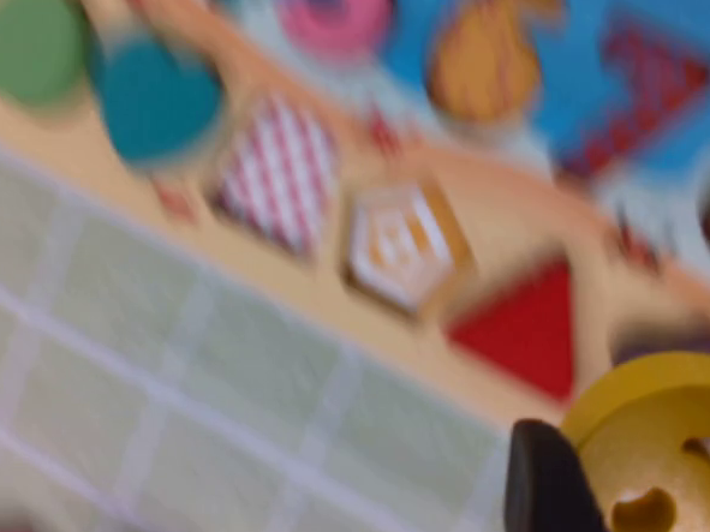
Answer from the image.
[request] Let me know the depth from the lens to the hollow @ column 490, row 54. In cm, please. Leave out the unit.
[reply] 19.7
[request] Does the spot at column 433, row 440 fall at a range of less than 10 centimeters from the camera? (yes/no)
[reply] No
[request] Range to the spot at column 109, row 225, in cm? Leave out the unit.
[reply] 22.7
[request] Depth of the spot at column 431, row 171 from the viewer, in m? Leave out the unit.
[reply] 0.202
